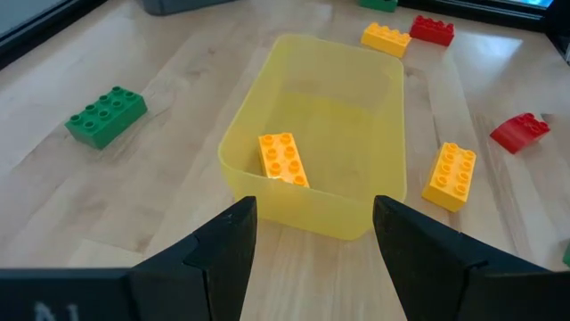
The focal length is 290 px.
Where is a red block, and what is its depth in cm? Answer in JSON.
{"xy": [521, 130], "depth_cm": 30.3}
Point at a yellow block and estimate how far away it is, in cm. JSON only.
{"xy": [446, 191], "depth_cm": 24.2}
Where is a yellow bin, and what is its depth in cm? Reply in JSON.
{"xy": [325, 94], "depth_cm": 32.3}
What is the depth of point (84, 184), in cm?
23.6
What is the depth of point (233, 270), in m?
0.078
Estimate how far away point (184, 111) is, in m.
0.301
